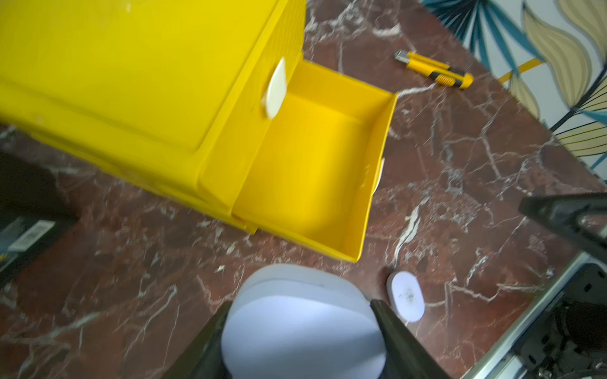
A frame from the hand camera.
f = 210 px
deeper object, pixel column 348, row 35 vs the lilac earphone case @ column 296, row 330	pixel column 348, row 35
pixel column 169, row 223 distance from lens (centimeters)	32
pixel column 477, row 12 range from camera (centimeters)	48
